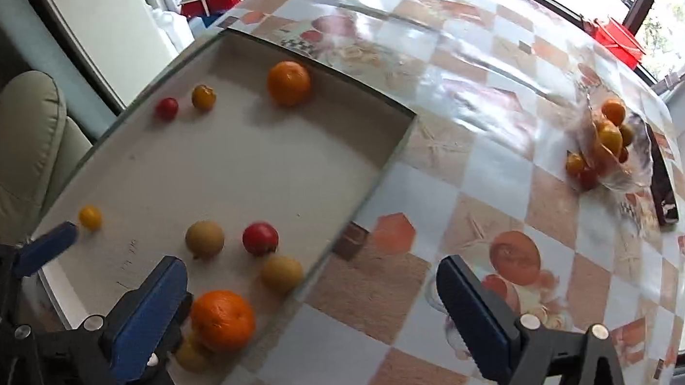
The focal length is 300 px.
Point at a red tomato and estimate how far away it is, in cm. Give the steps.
Pixel: (260, 238)
Edges: (243, 244), (277, 232)
Apparent span = sqrt((277 - 243)^2 + (244 - 232)^2) = 36 px
Real span ≈ 2.4 cm
Distance = focal length * real span / apparent span = 300 * 2.4 / 36 = 20.0 cm
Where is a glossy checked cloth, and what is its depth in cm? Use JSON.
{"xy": [362, 376], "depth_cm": 15.7}
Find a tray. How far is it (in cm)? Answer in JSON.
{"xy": [300, 170], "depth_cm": 22.4}
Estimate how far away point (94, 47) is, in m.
0.652
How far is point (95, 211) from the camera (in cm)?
20.5
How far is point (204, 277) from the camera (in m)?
0.190
